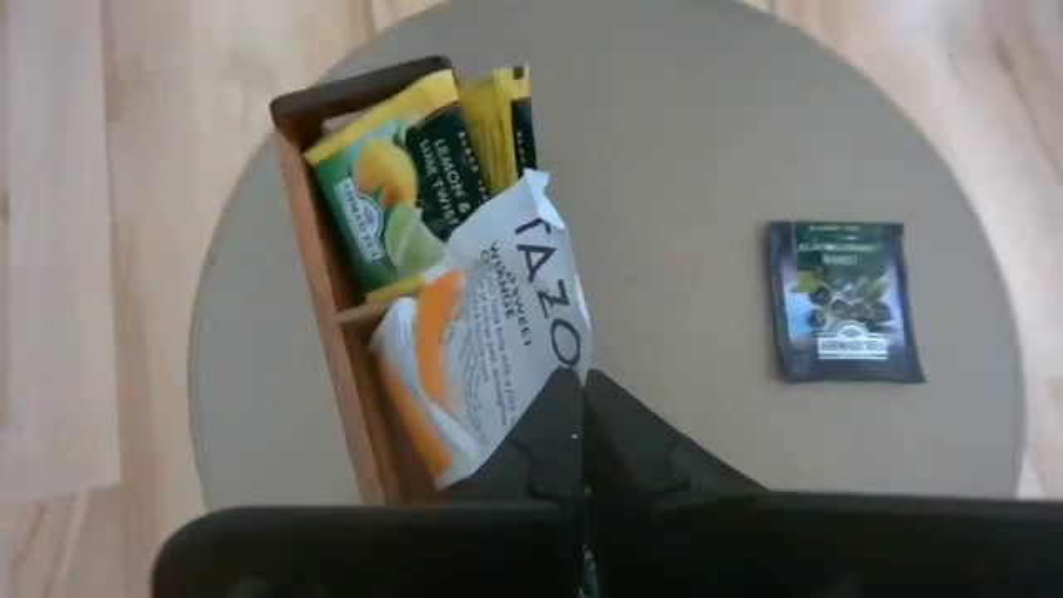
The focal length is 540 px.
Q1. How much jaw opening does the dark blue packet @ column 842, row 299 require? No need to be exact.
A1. 7 cm.

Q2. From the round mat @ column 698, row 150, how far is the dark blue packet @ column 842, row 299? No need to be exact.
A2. 10 cm.

